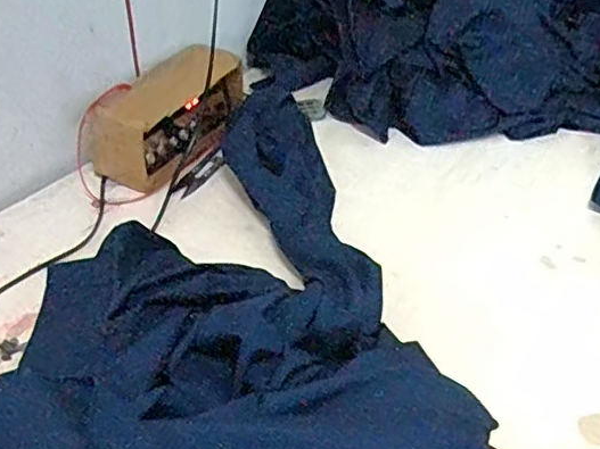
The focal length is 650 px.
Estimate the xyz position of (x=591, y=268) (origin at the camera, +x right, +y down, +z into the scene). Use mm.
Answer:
(250, 40, 592)

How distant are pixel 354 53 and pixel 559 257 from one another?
0.33m

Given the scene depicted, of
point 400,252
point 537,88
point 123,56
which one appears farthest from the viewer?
point 537,88

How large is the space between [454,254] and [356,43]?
0.986 feet

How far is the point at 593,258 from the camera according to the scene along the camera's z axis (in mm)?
601

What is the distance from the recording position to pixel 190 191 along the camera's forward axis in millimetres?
653

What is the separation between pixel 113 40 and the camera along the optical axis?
25.96 inches

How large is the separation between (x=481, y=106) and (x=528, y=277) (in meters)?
0.23

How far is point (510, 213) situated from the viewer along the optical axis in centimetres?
65.6

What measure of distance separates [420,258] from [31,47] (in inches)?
16.21

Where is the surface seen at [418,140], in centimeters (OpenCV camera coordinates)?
(12.9, -9.2, 74.6)

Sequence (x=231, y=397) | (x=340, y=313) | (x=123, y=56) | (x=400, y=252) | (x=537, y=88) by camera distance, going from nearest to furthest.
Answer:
(x=231, y=397) < (x=340, y=313) < (x=400, y=252) < (x=123, y=56) < (x=537, y=88)

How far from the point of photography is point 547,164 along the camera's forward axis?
711mm

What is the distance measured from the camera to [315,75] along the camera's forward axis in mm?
788

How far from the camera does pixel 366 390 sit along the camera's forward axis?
411 millimetres

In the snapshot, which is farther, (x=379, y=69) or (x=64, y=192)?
(x=379, y=69)

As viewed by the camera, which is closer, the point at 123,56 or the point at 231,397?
the point at 231,397

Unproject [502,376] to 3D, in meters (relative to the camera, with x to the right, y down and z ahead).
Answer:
(0.149, 0.114, 0.496)

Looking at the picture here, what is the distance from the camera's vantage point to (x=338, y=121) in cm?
75.2

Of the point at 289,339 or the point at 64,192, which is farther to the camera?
the point at 64,192

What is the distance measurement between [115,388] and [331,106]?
1.569ft

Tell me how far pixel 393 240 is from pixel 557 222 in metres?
0.16

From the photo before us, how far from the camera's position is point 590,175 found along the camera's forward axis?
0.69 meters
